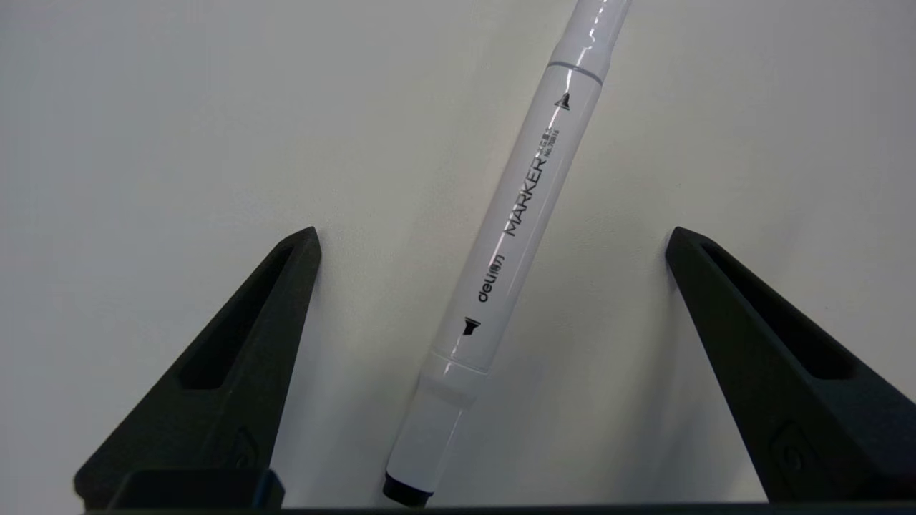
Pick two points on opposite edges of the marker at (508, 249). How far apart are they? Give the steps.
Physical size ≈ 1.6 cm
Endpoints: (477, 236), (532, 259)
Size in the image = sqrt((532 - 477)^2 + (259 - 236)^2) = 60 px
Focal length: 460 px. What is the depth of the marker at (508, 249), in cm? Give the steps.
Depth = focal length * physical size / size in the image = 460 * 1.6 / 60 = 12.3 cm
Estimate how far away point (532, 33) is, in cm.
13.7
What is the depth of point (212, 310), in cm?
13.1
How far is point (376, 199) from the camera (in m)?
0.133
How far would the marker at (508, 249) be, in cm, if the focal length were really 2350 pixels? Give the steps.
Depth = focal length * physical size / size in the image = 2350 * 1.6 / 60 = 62.7 cm
